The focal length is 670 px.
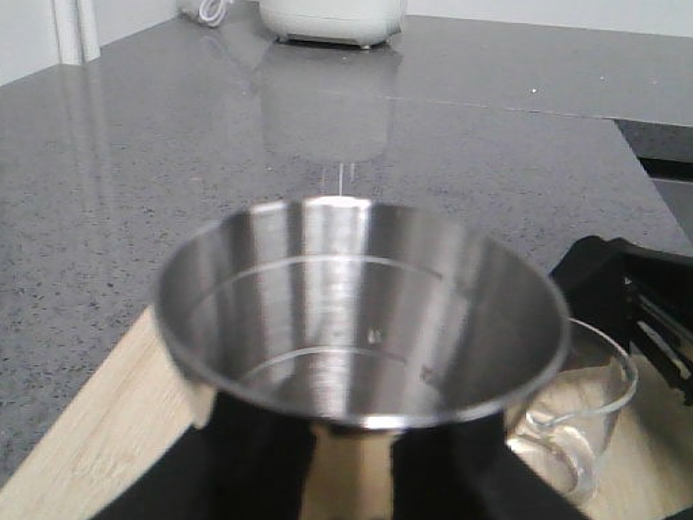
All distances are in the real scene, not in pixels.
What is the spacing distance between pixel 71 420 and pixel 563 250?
12.31 inches

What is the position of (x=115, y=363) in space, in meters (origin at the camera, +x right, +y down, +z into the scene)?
(-0.096, 0.043, 0.280)

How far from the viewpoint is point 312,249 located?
0.323 feet

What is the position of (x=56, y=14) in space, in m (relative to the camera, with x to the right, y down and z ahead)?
(-0.324, -0.274, 0.739)

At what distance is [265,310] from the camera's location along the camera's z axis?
0.097 meters

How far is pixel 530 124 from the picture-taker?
676 millimetres

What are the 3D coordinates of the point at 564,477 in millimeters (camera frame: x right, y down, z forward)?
(75, 74, 235)

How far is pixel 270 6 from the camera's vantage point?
0.917 meters

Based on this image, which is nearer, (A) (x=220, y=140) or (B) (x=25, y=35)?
(A) (x=220, y=140)

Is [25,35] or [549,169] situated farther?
[25,35]

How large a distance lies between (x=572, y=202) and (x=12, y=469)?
0.407 meters

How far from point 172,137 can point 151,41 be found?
14.70 inches

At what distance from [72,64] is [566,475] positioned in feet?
2.363

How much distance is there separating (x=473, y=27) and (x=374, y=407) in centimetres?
113.0

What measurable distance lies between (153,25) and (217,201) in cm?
61.8

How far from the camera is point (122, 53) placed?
32.04 inches

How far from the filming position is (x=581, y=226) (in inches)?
18.55

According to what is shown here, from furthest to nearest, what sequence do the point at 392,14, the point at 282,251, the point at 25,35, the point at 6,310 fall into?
1. the point at 392,14
2. the point at 25,35
3. the point at 6,310
4. the point at 282,251

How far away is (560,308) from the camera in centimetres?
8.0

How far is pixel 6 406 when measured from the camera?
11.01 inches

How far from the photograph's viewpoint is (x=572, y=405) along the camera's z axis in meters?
0.273

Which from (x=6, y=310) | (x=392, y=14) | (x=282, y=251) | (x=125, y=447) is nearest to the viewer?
(x=282, y=251)
